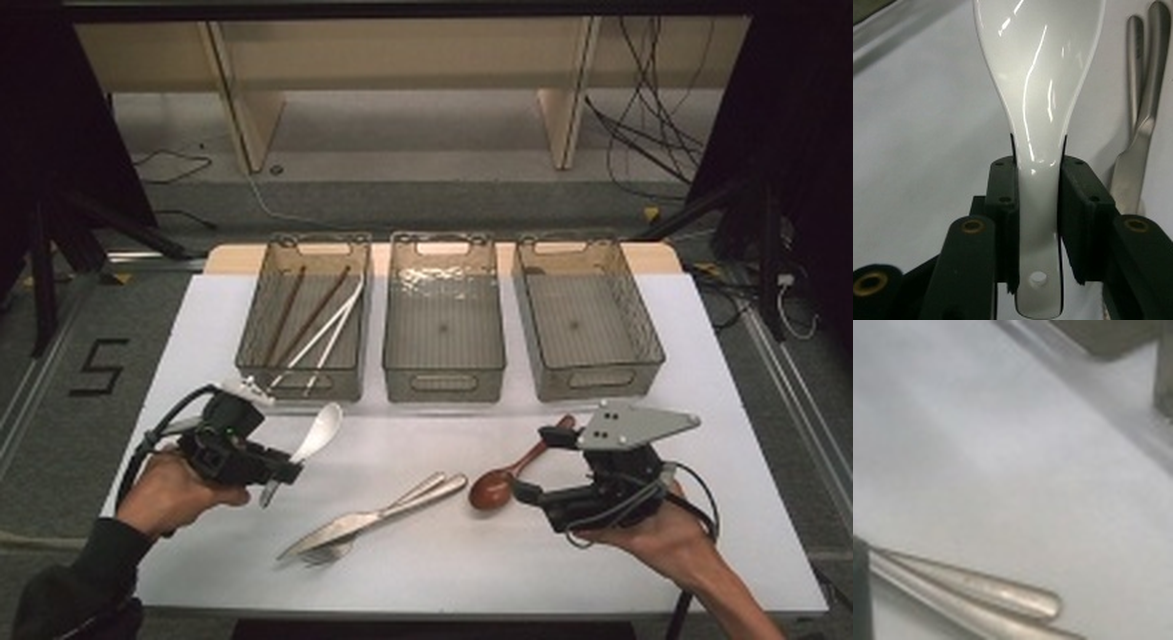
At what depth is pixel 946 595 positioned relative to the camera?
0.266 m

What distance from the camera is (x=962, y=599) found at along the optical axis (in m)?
0.264

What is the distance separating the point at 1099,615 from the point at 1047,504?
0.195ft

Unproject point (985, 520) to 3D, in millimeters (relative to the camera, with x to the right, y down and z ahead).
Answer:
(-11, 17, 296)

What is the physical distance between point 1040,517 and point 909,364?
0.128 m

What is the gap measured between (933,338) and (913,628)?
0.186 meters

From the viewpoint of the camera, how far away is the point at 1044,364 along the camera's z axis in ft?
1.215

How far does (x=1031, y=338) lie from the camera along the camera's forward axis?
1.272 feet

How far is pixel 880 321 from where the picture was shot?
0.404m

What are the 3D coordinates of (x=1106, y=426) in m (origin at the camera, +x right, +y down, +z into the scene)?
(0.044, -0.025, 0.334)

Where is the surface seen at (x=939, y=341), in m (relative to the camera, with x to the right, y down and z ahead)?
(-0.039, -0.074, 0.389)

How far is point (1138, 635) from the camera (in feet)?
0.829

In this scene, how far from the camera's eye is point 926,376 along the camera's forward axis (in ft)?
1.207

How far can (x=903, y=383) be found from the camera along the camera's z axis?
14.35 inches

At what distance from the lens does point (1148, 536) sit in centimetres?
28.5

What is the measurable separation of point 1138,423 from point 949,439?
89mm
